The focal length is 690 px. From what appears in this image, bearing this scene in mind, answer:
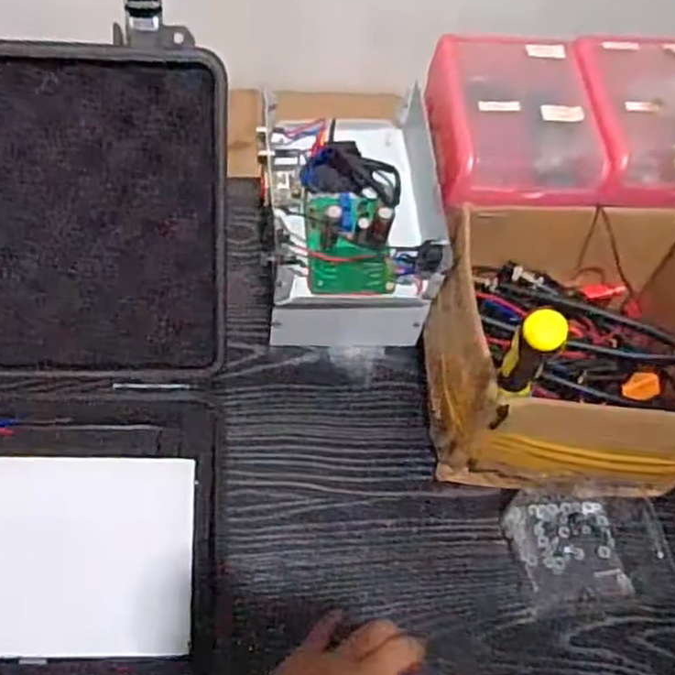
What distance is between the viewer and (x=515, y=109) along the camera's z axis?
26.31 inches

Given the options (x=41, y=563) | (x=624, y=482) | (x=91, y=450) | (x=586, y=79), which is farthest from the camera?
(x=586, y=79)

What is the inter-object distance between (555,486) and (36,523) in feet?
1.467

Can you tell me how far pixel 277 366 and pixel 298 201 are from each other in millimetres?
148

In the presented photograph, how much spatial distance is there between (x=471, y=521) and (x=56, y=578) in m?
0.347

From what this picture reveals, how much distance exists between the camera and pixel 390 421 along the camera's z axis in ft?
2.113

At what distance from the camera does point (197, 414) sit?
20.30 inches

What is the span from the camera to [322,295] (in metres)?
0.634

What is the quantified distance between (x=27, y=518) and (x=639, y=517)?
0.495 meters

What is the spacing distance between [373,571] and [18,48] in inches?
17.76

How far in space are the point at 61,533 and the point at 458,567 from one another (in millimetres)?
323

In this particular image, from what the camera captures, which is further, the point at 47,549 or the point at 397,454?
the point at 397,454

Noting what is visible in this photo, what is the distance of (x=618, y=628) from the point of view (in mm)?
555

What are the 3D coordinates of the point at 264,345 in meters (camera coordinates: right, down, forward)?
(-0.072, 0.012, 0.660)

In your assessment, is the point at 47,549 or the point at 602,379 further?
the point at 602,379

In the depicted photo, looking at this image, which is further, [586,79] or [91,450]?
[586,79]

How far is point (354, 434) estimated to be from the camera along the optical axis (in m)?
0.636

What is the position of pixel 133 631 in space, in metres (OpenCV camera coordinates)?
(-0.137, 0.197, 0.425)

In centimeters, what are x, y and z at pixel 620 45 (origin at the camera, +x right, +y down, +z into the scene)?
(25.5, -25.9, 73.8)

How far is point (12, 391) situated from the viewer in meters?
0.497

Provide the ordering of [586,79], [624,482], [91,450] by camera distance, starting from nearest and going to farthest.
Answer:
[91,450] → [624,482] → [586,79]

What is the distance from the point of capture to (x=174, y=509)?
0.478m

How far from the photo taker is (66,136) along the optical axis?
482mm
